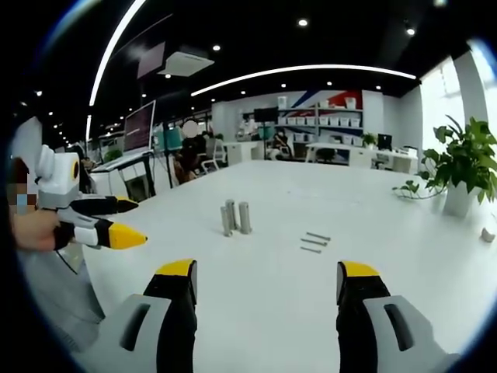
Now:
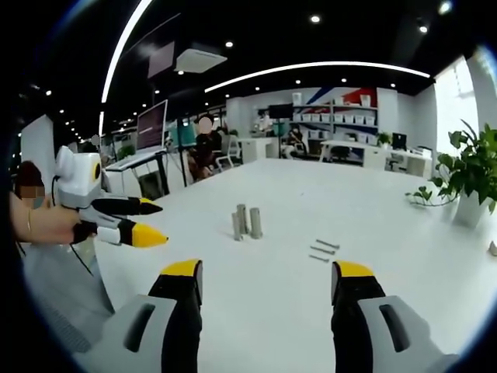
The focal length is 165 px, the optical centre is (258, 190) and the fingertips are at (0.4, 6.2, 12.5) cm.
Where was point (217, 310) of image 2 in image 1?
[213, 307]
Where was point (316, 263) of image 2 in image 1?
[308, 255]
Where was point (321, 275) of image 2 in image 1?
[312, 266]
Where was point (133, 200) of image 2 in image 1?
[110, 198]
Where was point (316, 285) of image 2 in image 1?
[310, 276]
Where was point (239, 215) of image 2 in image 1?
[228, 211]
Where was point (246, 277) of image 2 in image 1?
[238, 272]
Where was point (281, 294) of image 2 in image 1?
[275, 287]
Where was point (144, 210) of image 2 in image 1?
[121, 209]
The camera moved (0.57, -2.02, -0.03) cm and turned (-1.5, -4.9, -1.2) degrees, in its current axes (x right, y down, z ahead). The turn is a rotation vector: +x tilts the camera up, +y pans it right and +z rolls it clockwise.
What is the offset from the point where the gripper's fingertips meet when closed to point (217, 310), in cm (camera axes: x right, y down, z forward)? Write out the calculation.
Match in image 1: (213, 307)
Lens distortion: too large to triangulate
Depth by eye ≈ 17.8 cm
Right of the camera ≈ -5.7 cm
Down from the camera ≈ 16.6 cm
Offset = (right, down, depth) - fingertips = (-5.7, 16.6, 17.8) - (0.4, 6.2, 12.5) = (-6.1, 10.4, 5.3) cm
Between the fingers? no
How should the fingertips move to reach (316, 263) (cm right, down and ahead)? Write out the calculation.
Match in image 1: (308, 255)
Lens distortion: too large to triangulate
Depth by eye ≈ 25.6 cm
Right of the camera ≈ 10.1 cm
Down from the camera ≈ 12.9 cm
Offset = (right, down, depth) - fingertips = (10.1, 12.9, 25.6) - (0.4, 6.2, 12.5) = (9.7, 6.7, 13.1) cm
Between the fingers? no
